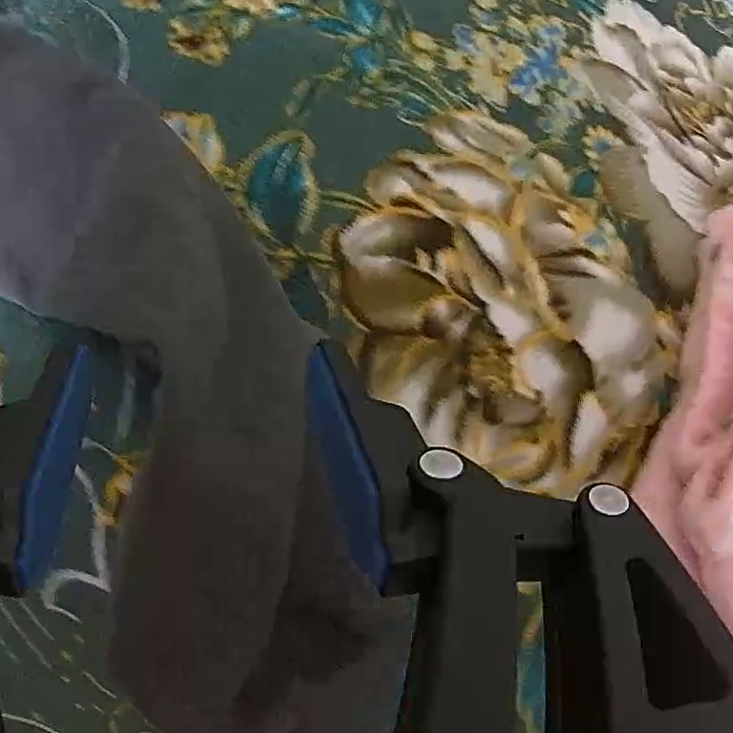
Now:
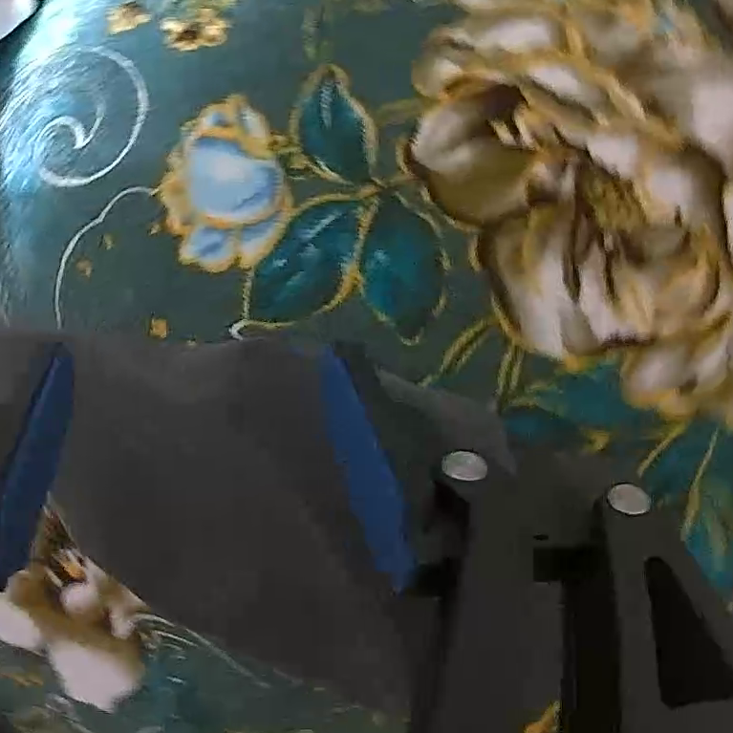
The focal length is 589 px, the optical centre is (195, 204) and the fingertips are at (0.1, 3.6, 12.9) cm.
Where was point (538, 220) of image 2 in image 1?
[420, 346]
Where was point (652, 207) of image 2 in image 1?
[520, 380]
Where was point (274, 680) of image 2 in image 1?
[22, 653]
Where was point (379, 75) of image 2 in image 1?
[340, 163]
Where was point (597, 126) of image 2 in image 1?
[504, 294]
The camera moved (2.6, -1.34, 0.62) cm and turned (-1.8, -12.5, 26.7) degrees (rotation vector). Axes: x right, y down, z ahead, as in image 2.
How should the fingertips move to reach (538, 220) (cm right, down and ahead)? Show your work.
In image 1: (420, 346)
Lens distortion: too large to triangulate
Depth ≈ 20.5 cm
Right of the camera ≈ 13.6 cm
Down from the camera ≈ 0.6 cm
From the fingertips = (right, down, depth) - fingertips = (13.6, 0.6, 20.5) - (0.1, 3.6, 12.9) = (13.5, -3.0, 7.6) cm
Between the fingers? no
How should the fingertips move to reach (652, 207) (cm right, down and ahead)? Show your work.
In image 1: (520, 380)
Lens distortion: too large to triangulate
Depth ≈ 18.2 cm
Right of the camera ≈ 18.2 cm
Down from the camera ≈ 0.1 cm
From the fingertips = (right, down, depth) - fingertips = (18.2, 0.1, 18.2) - (0.1, 3.6, 12.9) = (18.1, -3.5, 5.3) cm
Between the fingers? no
